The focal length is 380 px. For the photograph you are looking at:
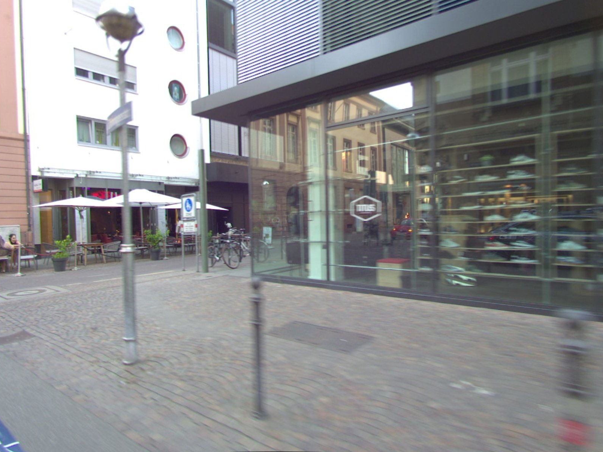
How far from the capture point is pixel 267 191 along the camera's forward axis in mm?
22175

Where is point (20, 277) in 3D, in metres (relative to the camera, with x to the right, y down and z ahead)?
(-8.31, 1.49, 10.67)

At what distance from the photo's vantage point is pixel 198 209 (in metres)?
10.5

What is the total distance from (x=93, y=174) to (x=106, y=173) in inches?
29.6

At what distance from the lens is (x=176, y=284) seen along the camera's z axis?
858cm

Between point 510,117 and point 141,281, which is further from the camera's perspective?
point 141,281

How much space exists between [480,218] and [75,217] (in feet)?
52.6

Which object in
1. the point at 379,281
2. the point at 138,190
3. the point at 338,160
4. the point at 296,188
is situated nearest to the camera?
the point at 379,281

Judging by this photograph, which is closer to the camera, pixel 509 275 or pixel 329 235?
pixel 509 275

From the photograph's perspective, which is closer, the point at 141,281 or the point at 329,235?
the point at 329,235

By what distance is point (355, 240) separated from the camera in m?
7.42

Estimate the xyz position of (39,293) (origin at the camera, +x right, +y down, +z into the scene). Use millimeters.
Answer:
(-5642, 1414, 7794)

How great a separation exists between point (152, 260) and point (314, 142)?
30.3 ft

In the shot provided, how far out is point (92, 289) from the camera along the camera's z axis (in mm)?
8159

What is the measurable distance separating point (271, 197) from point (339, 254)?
1863 centimetres

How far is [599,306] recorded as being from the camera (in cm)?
516

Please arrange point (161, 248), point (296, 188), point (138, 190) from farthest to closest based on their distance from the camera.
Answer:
point (138, 190) → point (161, 248) → point (296, 188)

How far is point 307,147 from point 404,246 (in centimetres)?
471

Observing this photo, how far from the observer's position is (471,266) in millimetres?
7362

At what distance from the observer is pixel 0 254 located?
1098 cm

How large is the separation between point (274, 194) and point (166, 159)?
8.59 metres

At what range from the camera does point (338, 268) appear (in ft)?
25.7

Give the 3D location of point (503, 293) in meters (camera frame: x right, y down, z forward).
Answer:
(2.94, 0.96, 5.69)
